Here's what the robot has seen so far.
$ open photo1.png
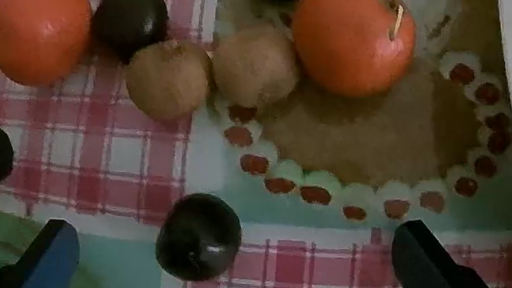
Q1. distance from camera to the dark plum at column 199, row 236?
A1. 0.106 m

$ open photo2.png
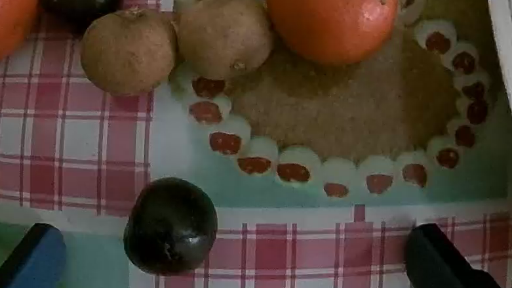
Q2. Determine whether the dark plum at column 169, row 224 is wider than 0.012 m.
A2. Yes

